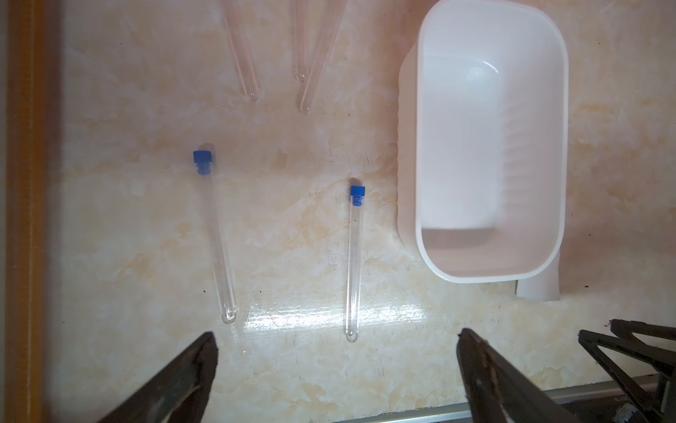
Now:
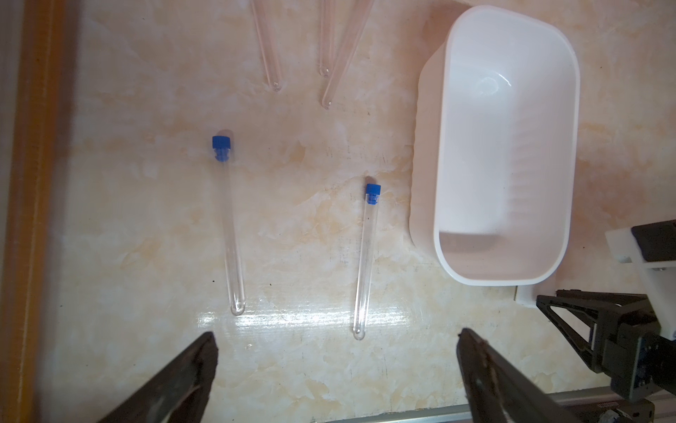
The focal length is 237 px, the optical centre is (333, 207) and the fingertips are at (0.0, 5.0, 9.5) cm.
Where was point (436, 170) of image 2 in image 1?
[415, 169]
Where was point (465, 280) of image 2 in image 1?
[454, 279]
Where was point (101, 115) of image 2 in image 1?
[88, 139]
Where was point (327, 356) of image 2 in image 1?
[322, 358]
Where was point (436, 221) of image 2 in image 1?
[418, 221]
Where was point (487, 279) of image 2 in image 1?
[479, 275]
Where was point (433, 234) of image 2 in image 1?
[415, 235]
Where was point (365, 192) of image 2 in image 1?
[350, 194]
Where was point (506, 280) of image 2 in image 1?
[499, 275]
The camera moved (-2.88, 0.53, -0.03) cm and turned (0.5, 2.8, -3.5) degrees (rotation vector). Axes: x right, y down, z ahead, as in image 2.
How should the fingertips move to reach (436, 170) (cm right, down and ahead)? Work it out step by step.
In image 1: (415, 169)
Lens distortion: small
Corrected for the turn = (415, 169) rotated by (-0.5, -2.8, 3.5) degrees = (404, 176)
Parallax in x = 404 - 436 = -32 px
Pixels from centre = 404 - 333 = 71 px
Depth = (focal length * move right - pixels from centre * move ahead) / parallax = (237 * (-2.88) - 71 * (-0.03)) / (-32) = (-682.56 - (-2.13)) / (-32) = -680.43 / (-32) = 21.3 cm
Right of the camera: about 9.2 cm
Down from the camera: about -3.1 cm
Offset = (right, down, depth) - fingertips = (9.2, -3.1, 21.3) - (0.0, 5.0, 9.5) = (9.2, -8.1, 11.8) cm
If I closed now, would that point be between the fingertips? no
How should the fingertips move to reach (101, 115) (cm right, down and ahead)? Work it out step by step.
In image 1: (88, 139)
Lens distortion: small
Corrected for the turn = (88, 139) rotated by (-0.5, -2.8, 3.5) degrees = (68, 122)
Parallax in x = 68 - 101 = -33 px
Pixels from centre = 68 - 333 = -265 px
Depth = (focal length * move right - pixels from centre * move ahead) / parallax = (237 * (-2.88) - (-265) * (-0.03)) / (-33) = (-682.56 - 7.95) / (-33) = -690.51 / (-33) = 20.9 cm
Right of the camera: about -20.5 cm
Down from the camera: about -7.6 cm
Offset = (right, down, depth) - fingertips = (-20.5, -7.6, 20.9) - (0.0, 5.0, 9.5) = (-20.5, -12.6, 11.4) cm
If I closed now, would that point be between the fingertips? no
